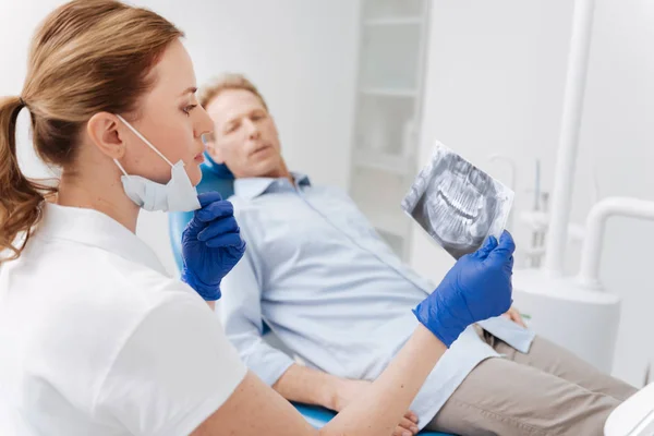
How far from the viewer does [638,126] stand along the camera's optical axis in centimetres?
192

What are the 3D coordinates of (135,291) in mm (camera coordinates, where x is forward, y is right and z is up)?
(699, -217, -83)

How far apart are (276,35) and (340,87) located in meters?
0.45

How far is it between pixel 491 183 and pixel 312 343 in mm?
596

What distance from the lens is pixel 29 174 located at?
7.06ft

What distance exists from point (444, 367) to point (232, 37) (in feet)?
6.11

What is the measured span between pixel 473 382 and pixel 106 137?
32.1 inches

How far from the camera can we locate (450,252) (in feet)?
3.67

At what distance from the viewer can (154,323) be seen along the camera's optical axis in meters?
0.68

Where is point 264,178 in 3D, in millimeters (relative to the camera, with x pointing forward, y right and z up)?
(1711, -174, 110)

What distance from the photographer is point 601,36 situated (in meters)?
2.00

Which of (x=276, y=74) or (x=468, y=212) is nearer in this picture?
(x=468, y=212)

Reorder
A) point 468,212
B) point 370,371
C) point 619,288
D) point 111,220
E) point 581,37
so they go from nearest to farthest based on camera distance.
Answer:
point 111,220 < point 468,212 < point 370,371 < point 581,37 < point 619,288

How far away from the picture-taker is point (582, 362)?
1390 mm

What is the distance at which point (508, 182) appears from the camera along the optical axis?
2.26m

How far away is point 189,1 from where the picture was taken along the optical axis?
2.46 m

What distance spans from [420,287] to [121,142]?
0.87 metres

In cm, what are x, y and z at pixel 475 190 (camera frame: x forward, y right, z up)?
(107, 26, 5)

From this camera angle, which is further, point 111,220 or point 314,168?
point 314,168

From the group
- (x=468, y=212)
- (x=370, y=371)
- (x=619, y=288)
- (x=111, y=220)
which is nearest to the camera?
(x=111, y=220)

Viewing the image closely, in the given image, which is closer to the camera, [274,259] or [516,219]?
[274,259]

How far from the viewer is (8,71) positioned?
2107 mm

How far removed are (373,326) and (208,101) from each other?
83 centimetres
